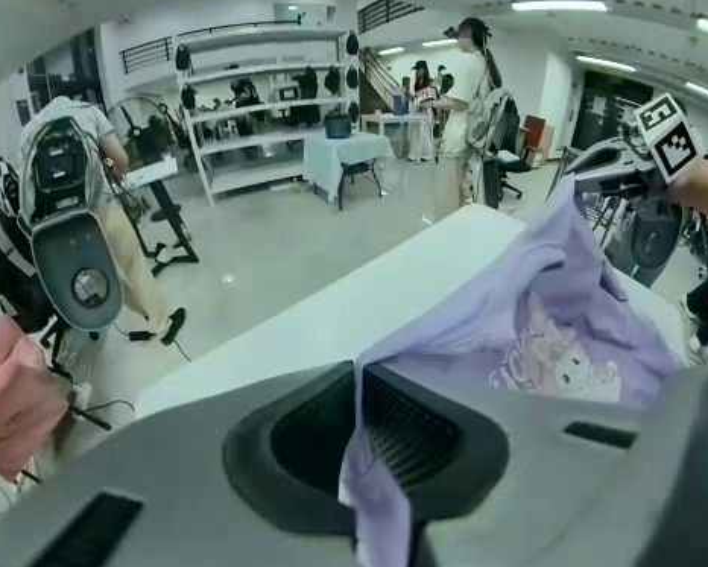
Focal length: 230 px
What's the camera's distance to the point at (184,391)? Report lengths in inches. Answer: I'd estimate 9.0 inches.
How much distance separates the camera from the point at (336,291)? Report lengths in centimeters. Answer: 34.6 centimeters, roughly.
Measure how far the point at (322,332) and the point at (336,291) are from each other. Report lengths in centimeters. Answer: That's roughly 7.3 centimeters.
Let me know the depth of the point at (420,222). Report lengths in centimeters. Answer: The depth is 203.5 centimeters.
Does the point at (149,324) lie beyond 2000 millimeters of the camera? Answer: No.
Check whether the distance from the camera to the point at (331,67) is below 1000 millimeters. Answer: No.
